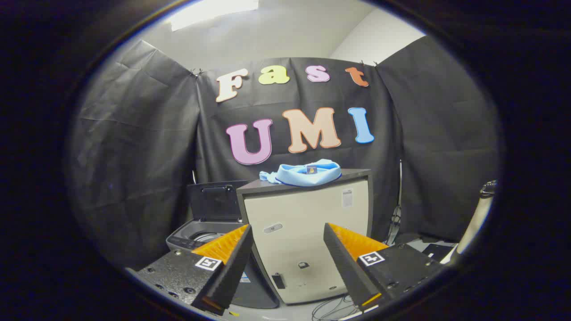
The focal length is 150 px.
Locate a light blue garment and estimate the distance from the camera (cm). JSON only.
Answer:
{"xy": [308, 172], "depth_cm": 39.6}

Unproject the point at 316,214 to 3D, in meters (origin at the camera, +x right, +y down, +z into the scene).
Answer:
(0.076, 0.154, 0.381)

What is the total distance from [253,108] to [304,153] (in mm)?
489

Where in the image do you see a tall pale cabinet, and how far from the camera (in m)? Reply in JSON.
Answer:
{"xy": [308, 240], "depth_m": 0.383}

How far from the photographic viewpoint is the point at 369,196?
15.36 inches

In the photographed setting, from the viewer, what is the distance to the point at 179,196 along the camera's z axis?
64.0cm

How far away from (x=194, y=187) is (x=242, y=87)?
84.2 centimetres

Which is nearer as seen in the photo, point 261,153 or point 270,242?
point 270,242

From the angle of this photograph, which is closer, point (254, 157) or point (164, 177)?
point (164, 177)

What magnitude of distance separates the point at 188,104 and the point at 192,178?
0.630 meters

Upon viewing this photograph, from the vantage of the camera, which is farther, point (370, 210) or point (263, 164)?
point (263, 164)

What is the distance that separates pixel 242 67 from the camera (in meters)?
0.892

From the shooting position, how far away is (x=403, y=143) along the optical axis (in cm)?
93.0

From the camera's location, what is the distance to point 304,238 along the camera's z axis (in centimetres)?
38.2

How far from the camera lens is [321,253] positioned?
38.8 centimetres

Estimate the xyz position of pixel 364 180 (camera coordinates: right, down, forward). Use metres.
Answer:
(0.222, 0.047, 0.389)

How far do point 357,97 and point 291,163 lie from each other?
2.568 feet

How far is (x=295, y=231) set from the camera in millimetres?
380

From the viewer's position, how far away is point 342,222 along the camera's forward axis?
387mm

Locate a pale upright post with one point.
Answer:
(475, 222)

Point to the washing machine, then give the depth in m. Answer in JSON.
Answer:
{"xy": [196, 236], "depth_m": 0.544}
